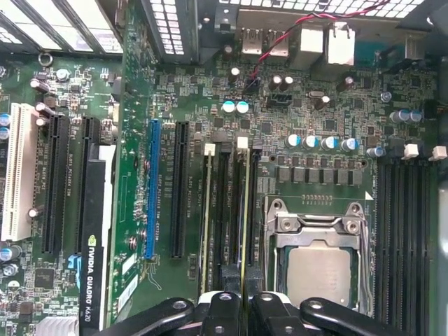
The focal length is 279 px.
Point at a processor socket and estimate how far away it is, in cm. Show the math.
Location: (318, 273)
Edges: (287, 273), (350, 273)
Size in the image = 350 - 287 = 63 px
Physical size ≈ 4.3 cm
Depth = focal length × physical size / size in the image = 279 × 4.3 / 63 = 19.0 cm
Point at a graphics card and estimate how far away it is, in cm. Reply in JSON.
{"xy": [95, 266], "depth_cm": 11.7}
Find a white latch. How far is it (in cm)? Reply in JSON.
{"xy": [242, 142], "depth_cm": 17.5}
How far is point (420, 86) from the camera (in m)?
0.20
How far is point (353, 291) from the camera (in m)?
0.19
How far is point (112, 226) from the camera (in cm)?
12.1
